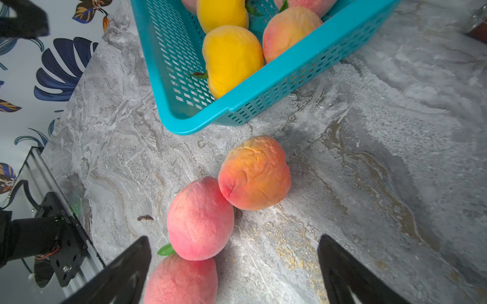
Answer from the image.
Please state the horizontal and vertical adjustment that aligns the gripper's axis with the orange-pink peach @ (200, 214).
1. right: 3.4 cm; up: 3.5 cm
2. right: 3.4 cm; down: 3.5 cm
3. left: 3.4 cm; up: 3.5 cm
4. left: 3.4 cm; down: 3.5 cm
4. left: 3.4 cm; down: 3.5 cm
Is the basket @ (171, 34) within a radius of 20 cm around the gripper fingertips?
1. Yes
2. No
2. No
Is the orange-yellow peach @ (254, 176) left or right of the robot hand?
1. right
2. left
1. right
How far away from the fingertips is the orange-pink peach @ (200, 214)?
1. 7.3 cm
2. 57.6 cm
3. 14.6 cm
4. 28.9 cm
1. 7.3 cm
